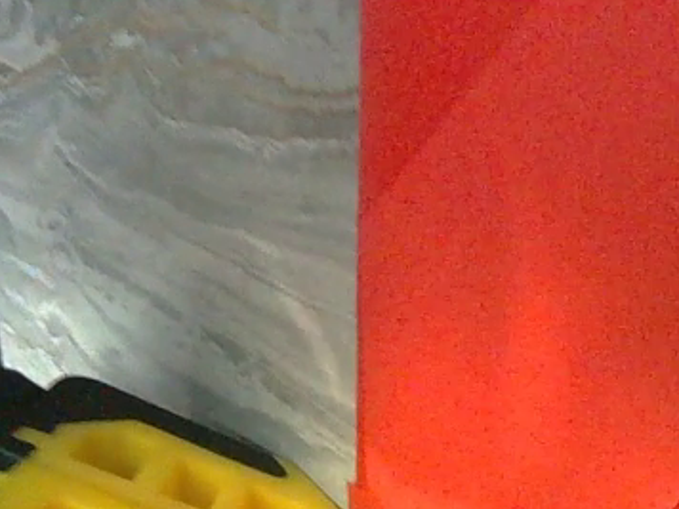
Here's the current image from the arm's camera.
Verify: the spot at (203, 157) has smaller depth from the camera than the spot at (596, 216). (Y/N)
N.
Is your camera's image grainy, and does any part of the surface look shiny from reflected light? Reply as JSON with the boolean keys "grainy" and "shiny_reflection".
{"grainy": true, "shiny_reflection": true}
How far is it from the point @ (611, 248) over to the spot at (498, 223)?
1.5 cm.
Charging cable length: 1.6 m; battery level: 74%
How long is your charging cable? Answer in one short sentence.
The charging cable is 1.6 m long.
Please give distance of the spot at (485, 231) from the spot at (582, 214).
1.3 cm.
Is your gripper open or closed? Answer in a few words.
Can't tell from this view
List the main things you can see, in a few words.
Grey veined surface, red object, yellow-and-black gripper part
